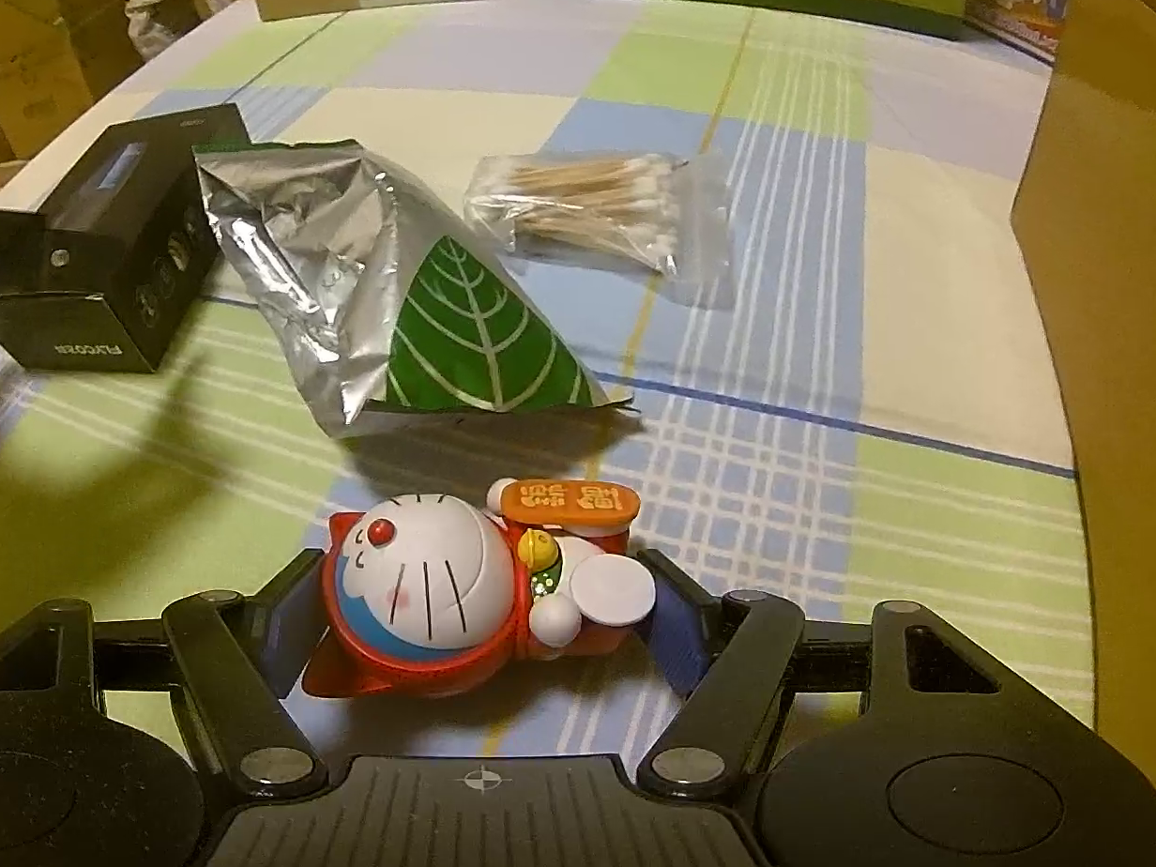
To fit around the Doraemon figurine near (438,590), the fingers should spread 1.3 in.
